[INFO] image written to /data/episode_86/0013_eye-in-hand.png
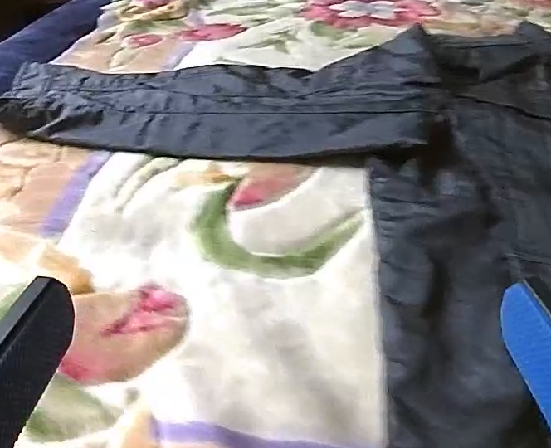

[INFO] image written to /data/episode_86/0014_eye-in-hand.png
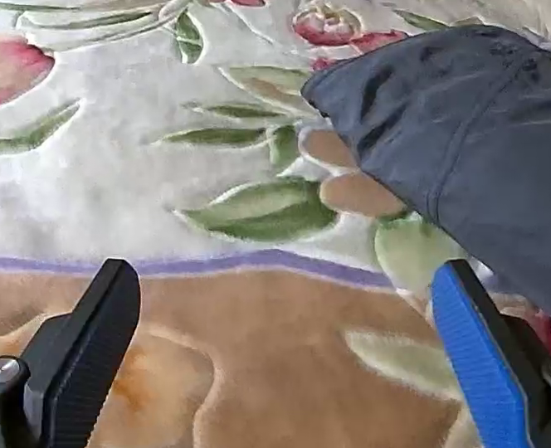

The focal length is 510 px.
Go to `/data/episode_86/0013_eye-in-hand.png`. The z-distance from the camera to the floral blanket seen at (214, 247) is 308 mm.
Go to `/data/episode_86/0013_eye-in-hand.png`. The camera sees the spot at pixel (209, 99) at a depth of 425 mm.
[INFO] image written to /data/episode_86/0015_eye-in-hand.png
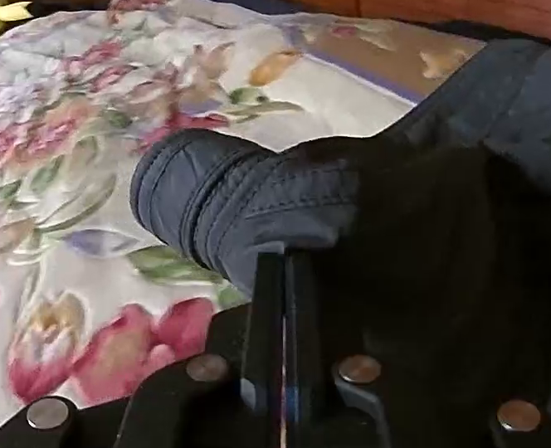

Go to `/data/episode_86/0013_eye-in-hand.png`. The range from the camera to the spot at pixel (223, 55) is 542 mm.
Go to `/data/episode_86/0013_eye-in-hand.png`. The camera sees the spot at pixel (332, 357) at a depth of 243 mm.
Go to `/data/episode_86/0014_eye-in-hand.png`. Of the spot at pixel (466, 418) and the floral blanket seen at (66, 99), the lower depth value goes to the spot at pixel (466, 418).
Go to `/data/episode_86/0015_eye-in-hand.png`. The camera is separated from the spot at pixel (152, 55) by 959 mm.
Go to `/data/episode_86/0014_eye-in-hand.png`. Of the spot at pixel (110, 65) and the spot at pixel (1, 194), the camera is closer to the spot at pixel (1, 194).
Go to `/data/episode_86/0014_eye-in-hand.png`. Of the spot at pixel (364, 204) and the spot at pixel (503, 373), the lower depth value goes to the spot at pixel (503, 373).
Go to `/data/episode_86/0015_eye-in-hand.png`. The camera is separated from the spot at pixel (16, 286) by 504 mm.
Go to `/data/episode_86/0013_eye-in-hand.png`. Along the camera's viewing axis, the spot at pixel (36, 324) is 94 mm out.
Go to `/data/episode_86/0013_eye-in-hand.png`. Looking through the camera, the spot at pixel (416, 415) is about 192 mm away.
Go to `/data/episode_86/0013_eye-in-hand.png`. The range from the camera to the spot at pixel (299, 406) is 217 mm.
